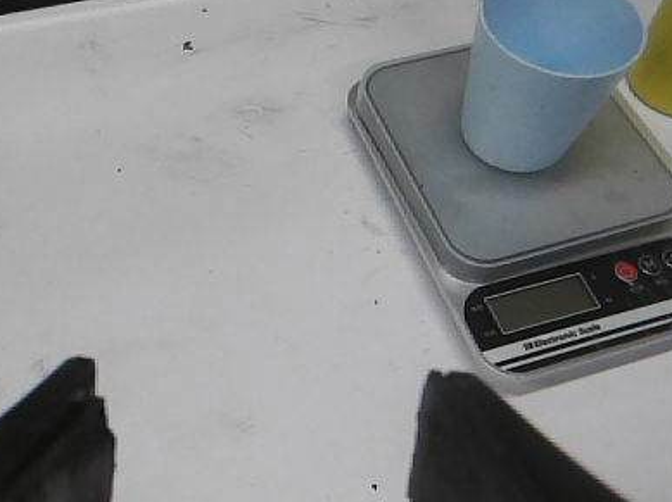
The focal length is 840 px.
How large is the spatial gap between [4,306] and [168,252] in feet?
0.282

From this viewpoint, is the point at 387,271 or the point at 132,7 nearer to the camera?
the point at 387,271

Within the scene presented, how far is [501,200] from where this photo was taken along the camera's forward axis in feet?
1.438

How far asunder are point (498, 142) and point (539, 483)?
353 millimetres

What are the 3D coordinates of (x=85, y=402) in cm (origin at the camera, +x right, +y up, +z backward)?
(-3.1, -1.9, -10.5)

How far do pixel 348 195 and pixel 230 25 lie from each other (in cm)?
15.5

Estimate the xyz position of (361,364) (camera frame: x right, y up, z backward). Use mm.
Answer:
(13, -56, -419)

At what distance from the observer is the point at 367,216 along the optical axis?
47.0 centimetres

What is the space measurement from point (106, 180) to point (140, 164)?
0.022 metres

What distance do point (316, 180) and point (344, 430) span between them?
14.9cm

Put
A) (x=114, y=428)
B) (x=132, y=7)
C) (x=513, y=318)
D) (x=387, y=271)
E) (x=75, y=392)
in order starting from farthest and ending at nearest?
(x=132, y=7)
(x=387, y=271)
(x=513, y=318)
(x=114, y=428)
(x=75, y=392)

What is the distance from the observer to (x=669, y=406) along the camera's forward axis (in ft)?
1.398

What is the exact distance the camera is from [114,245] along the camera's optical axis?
1.449ft

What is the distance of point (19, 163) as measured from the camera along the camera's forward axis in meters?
0.465

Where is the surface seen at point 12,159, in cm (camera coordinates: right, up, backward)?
(-18.2, 5.1, -46.6)

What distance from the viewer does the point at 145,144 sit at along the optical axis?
0.482 m

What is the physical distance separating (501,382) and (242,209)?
0.163 m

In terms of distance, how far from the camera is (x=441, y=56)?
49.3cm

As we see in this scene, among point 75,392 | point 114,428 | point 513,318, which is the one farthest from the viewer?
point 513,318

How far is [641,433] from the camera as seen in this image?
0.416 metres

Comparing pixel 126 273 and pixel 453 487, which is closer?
pixel 453 487

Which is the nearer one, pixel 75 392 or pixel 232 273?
pixel 75 392

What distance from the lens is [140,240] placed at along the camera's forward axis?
445mm
